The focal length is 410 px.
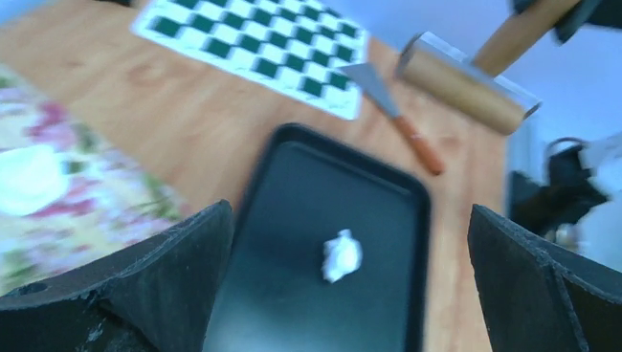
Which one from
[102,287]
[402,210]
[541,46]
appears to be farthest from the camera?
[541,46]

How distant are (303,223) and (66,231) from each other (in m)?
0.24

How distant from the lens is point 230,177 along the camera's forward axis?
0.50 metres

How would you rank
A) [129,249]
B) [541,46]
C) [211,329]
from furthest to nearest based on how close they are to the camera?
[541,46], [211,329], [129,249]

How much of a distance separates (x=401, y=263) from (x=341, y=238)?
0.332 feet

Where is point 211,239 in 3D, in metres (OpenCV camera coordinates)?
(-0.030, 0.020, 0.132)

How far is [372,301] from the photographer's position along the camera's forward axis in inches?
18.77

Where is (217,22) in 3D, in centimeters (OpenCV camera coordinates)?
(-14.1, -23.5, 64.1)

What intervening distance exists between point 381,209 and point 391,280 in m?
0.10

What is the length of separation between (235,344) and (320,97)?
0.37m

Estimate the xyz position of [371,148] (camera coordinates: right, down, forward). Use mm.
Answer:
(92, -41, 614)

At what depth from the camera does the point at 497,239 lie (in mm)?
115

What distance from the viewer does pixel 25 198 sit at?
1.326ft

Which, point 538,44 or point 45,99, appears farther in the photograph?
point 538,44

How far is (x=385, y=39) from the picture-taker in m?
0.83

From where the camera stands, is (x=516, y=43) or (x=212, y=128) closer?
(x=516, y=43)

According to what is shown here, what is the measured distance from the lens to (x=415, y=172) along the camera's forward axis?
0.62 m

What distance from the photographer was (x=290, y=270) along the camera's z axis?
46.5 cm

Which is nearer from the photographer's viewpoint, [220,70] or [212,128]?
[212,128]

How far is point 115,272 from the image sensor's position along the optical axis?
8.9cm

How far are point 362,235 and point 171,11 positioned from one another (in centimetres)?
42.7

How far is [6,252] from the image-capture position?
1.250 ft

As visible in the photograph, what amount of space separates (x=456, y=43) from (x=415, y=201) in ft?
1.28
